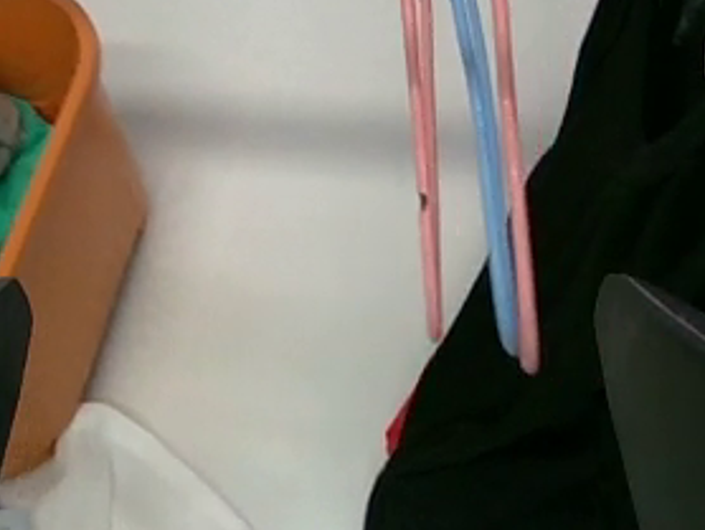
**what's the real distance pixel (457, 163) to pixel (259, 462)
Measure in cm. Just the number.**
23

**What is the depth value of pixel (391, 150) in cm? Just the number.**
67

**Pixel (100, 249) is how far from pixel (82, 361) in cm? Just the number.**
7

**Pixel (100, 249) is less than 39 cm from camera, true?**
nope

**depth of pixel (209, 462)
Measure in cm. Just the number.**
58

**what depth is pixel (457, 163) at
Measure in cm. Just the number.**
66

